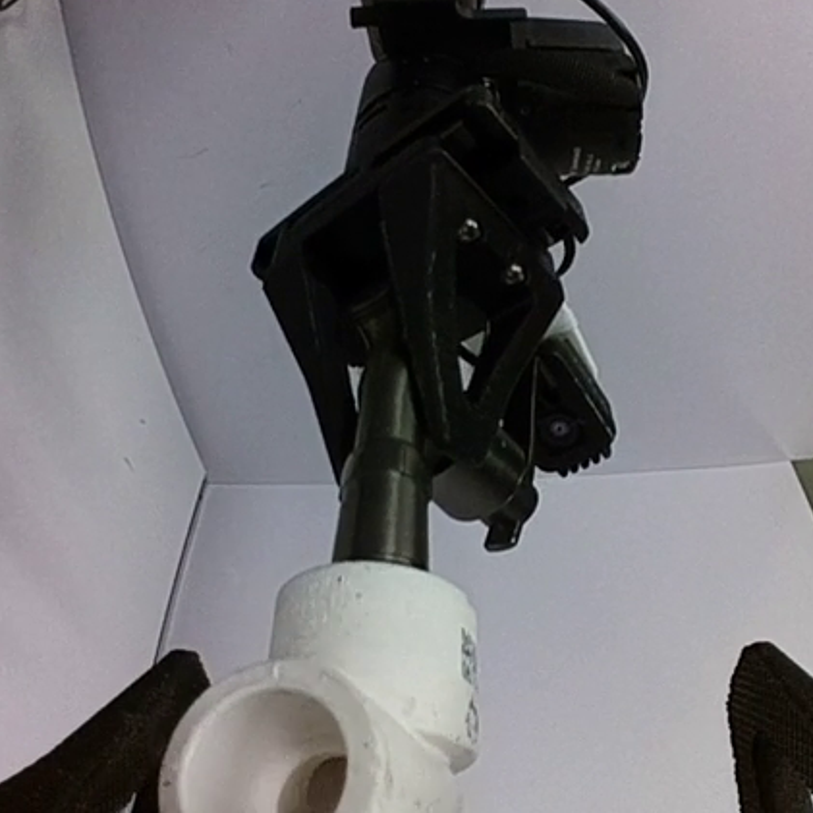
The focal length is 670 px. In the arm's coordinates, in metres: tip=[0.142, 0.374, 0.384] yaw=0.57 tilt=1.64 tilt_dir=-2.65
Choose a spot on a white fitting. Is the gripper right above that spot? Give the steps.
White fitting: at (356, 721)
Going straight down, the gripper lands at: (437, 686)
Offset right in the image: about 0.011 m (measured parallel to the ground, though from here the point appears left of the landing spot)
Offset up in the image: about -0.009 m
Image right, in the arm's axes = (cos(yaw), sin(yaw)) = (cos(0.57), sin(0.57)) = (0.842, 0.540)
Image up, in the arm's axes = (-sin(yaw), cos(yaw)) = (-0.540, 0.842)
Move = offset right * image right + offset up * image up = 0.011 * (0.842, 0.540) + (-0.009) * (-0.540, 0.842) = (0.014, -0.002) m
Target = tip + move = (0.142, 0.374) + (0.014, -0.002) = (0.156, 0.372) m
Distance to move = sqrt(0.014^2 + (-0.002)^2) = 0.014 m
Lined up (within 0.02 m)? 0.014 < 0.02, so yes
